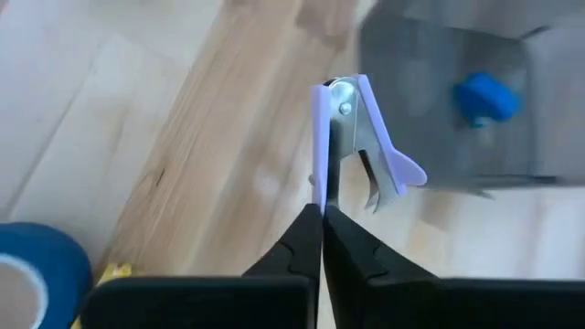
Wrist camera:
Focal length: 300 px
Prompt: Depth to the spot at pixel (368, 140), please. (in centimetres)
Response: 12.0

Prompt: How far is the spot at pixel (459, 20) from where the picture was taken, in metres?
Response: 0.230

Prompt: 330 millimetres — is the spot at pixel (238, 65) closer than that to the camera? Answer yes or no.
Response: yes

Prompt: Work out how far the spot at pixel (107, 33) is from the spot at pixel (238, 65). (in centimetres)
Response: 7.0

